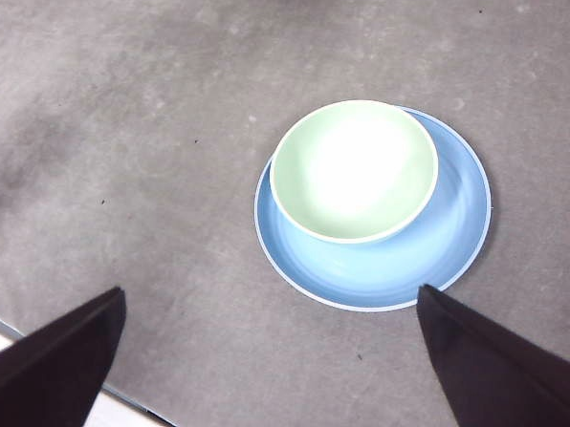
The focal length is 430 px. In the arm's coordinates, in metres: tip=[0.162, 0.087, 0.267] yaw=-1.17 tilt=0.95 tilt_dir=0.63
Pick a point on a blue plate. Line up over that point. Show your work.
Blue plate: at (375, 276)
Going straight down, the gripper lands at: (367, 398)
Error right in the image ≈ 0.017 m
Error up in the image ≈ 0.093 m
Image right, in the arm's axes = (cos(yaw), sin(yaw)) = (cos(-1.17), sin(-1.17)) = (0.390, -0.921)
Image up, in the arm's axes = (-sin(yaw), cos(yaw)) = (0.921, 0.390)
Move = error right × image right + error up × image up = 0.017 × (0.390, -0.921) + 0.093 × (0.921, 0.390) = (0.092, 0.021) m
New position = tip + move = (0.162, 0.087) + (0.092, 0.021) = (0.254, 0.108) m
Length of the move = √(0.092² + 0.021²) = 0.094 m
Lined up before moving (within 0.02 m)? 0.094 ≥ 0.02, so no
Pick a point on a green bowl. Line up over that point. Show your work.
Green bowl: at (354, 168)
Going straight down, the gripper lands at: (367, 398)
Error right in the image ≈ 0.009 m (measured in the arm's xy plane; from this camera angle, the point appears left of the landing spot)
Error up in the image ≈ 0.204 m
Image right, in the arm's axes = (cos(yaw), sin(yaw)) = (cos(-1.17), sin(-1.17)) = (0.390, -0.921)
Image up, in the arm's axes = (-sin(yaw), cos(yaw)) = (0.921, 0.390)
Move = error right × image right + error up × image up = 0.009 × (0.390, -0.921) + 0.204 × (0.921, 0.390) = (0.191, 0.071) m
New position = tip + move = (0.162, 0.087) + (0.191, 0.071) = (0.353, 0.158) m
Length of the move = √(0.191² + 0.071²) = 0.204 m
Lined up before moving (within 0.02 m)? 0.204 ≥ 0.02, so no
